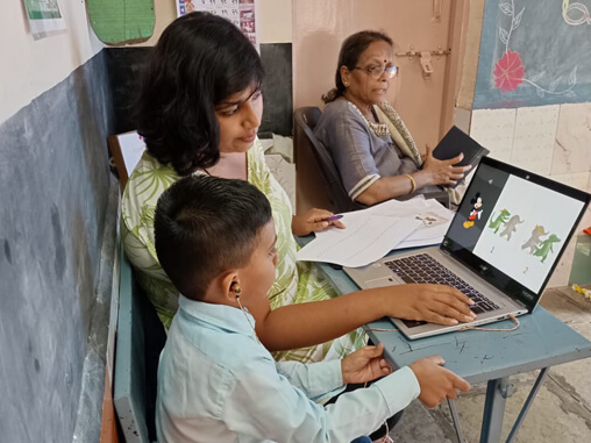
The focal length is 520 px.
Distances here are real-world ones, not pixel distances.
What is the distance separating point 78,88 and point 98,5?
72 centimetres

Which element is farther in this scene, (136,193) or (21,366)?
(136,193)

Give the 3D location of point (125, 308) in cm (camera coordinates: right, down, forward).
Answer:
(-29, 15, 86)

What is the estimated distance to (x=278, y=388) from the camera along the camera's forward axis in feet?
2.41

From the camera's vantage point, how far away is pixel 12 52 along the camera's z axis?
0.50 metres

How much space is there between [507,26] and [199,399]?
8.08 ft

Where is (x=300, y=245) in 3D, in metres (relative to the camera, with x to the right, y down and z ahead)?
(0.01, 0.07, 1.41)

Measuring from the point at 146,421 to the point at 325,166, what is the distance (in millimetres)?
1518

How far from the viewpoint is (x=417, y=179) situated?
6.77 feet

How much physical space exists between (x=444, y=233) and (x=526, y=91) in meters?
1.72

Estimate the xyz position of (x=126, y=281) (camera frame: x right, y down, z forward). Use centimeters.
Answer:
(-33, 12, 99)

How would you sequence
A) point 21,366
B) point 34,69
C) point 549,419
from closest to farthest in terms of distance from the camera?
1. point 21,366
2. point 34,69
3. point 549,419

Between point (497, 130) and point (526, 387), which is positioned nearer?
point (526, 387)

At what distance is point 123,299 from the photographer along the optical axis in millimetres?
893

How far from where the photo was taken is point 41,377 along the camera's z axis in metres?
0.46

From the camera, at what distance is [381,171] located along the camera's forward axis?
7.14 ft

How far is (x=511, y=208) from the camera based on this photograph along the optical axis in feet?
3.62

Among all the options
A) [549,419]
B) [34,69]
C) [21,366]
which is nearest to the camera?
[21,366]

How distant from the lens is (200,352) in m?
0.75

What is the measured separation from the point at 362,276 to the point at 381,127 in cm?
117

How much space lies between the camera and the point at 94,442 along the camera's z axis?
0.58 m

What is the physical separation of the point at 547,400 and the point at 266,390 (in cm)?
171
